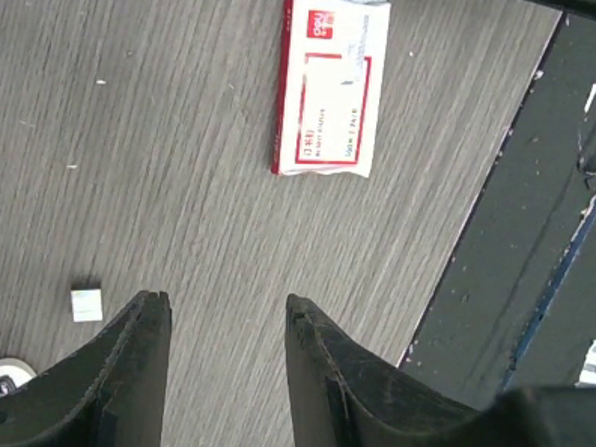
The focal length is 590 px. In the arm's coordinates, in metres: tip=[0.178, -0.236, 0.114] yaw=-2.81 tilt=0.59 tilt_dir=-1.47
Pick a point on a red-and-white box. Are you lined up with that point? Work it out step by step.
Red-and-white box: at (334, 38)
Going straight down, the gripper lands at: (187, 205)
Gap right in the picture ≈ 0.055 m
Gap up in the picture ≈ 0.067 m
Picture right, in the arm's axes = (cos(yaw), sin(yaw)) = (cos(-2.81), sin(-2.81)) = (-0.946, -0.326)
Picture up, in the arm's axes = (-sin(yaw), cos(yaw)) = (0.326, -0.946)
Move = gap right × picture right + gap up × picture up = 0.055 × (-0.946, -0.326) + 0.067 × (0.326, -0.946) = (-0.030, -0.081) m
Target = tip + move = (0.178, -0.236) + (-0.030, -0.081) = (0.148, -0.317) m
Length of the move = √((-0.030)² + (-0.081)²) = 0.086 m
Lined up (within 0.02 m)? 0.086 ≥ 0.02, so no
